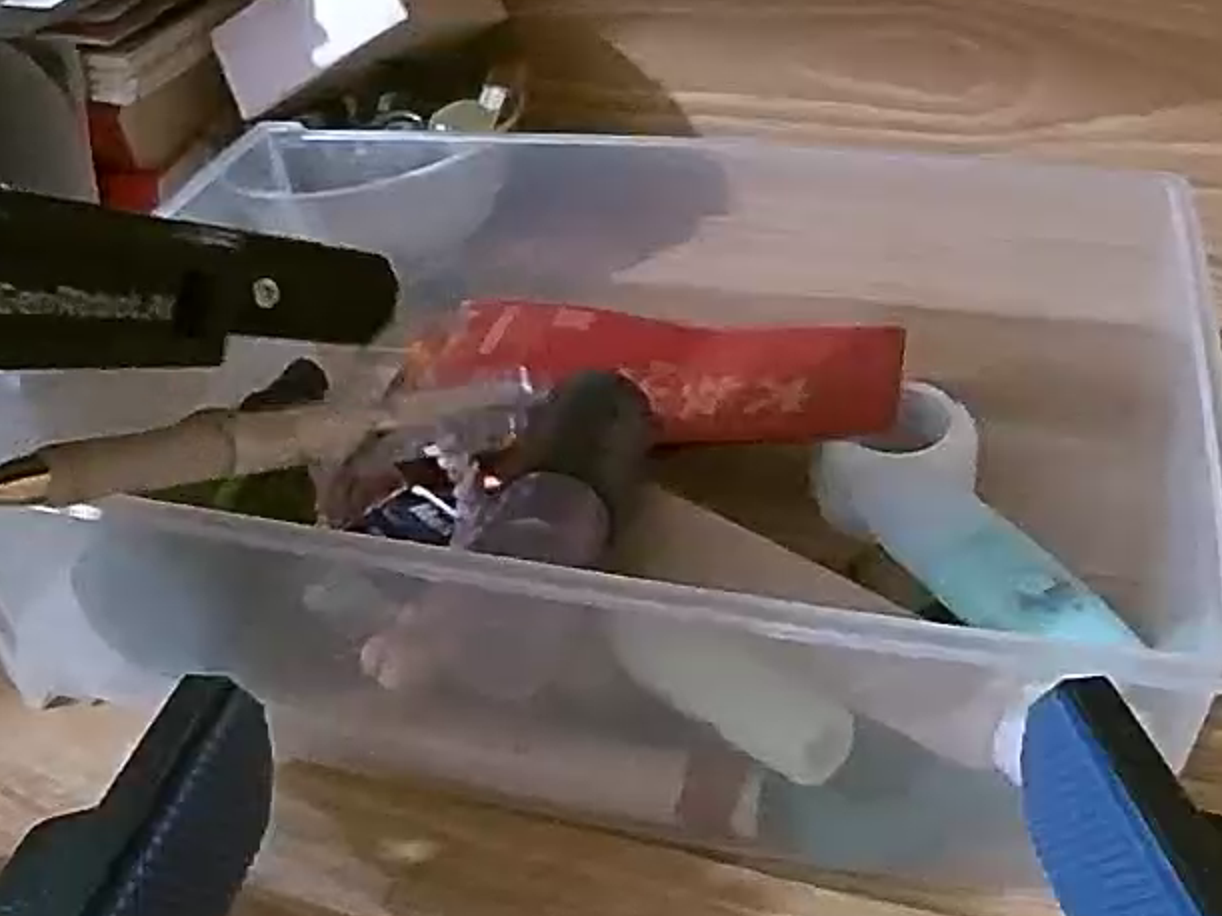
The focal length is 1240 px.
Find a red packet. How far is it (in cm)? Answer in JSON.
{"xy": [821, 381], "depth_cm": 29.8}
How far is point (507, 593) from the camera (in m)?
0.192
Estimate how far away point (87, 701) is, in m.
0.272
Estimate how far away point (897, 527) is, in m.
0.254
